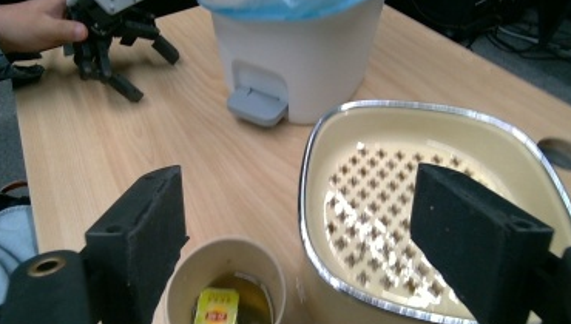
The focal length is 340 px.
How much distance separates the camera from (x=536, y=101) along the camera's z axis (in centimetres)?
43.6

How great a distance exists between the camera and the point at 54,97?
1.433 feet

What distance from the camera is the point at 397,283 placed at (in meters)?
0.182

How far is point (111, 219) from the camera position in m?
0.067

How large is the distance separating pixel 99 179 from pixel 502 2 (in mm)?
2068

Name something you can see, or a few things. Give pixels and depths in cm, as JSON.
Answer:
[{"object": "cup", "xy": [198, 266], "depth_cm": 22.2}, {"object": "yellow tea bag", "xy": [216, 313], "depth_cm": 22.9}, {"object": "container", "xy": [383, 205], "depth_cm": 21.4}]

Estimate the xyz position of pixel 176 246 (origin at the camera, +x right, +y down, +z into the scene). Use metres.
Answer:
(-0.029, 0.022, 0.088)

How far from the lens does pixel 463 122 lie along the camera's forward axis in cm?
23.2

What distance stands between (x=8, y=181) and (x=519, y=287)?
1488 mm

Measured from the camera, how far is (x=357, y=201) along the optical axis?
216 millimetres

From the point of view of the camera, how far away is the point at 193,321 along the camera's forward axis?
0.227 m

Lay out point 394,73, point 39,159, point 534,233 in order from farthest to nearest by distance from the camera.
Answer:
point 394,73 → point 39,159 → point 534,233

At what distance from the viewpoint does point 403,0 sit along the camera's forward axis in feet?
5.569

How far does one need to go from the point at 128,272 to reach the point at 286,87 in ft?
1.053

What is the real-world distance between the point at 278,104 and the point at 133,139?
0.177m

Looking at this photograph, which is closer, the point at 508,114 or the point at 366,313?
the point at 366,313

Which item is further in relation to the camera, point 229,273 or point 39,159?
point 39,159

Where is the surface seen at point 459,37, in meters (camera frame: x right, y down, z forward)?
(0.868, -0.624, 1.712)
